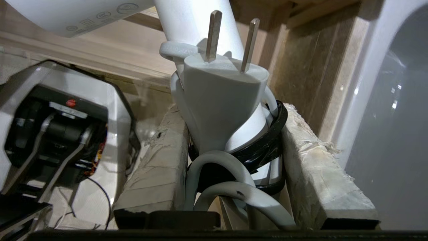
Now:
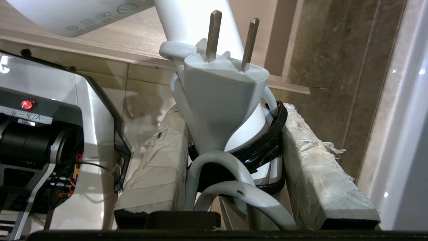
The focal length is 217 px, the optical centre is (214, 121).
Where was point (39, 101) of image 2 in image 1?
[79, 100]
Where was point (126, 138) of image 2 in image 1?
[138, 134]
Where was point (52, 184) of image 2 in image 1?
[77, 165]
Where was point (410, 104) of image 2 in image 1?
[344, 125]
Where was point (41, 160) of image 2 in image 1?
[72, 145]
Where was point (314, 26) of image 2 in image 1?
[291, 59]
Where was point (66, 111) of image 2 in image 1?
[97, 110]
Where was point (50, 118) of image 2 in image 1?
[86, 114]
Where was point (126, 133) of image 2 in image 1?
[138, 129]
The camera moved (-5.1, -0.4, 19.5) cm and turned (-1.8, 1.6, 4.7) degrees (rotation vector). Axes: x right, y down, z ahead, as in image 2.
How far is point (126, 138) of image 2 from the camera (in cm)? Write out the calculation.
Match in image 1: (138, 134)
Lens distortion: small
With the camera's turn undone = (138, 134) rotated by (1.8, -1.6, -4.7) degrees = (132, 134)
Disparity in x = 132 − 126 = 6 px, too small to triangulate
Depth by eye ≈ 89.5 cm
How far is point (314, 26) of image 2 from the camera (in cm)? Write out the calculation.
Match in image 1: (291, 59)
Lens distortion: small
With the camera's turn undone = (291, 59) rotated by (1.8, -1.6, -4.7) degrees = (279, 46)
Disparity in x = 279 − 314 = -35 px
Pixels from centre = 279 − 214 = 65 px
Depth = (focal length × move right − pixels from centre × move ahead) / disparity = (217 × (-5.1) − 65 × 19.5) / (-35) = (-1106.7 − 1267.5) / (-35) = -2374.2 / (-35) = 67.8 cm
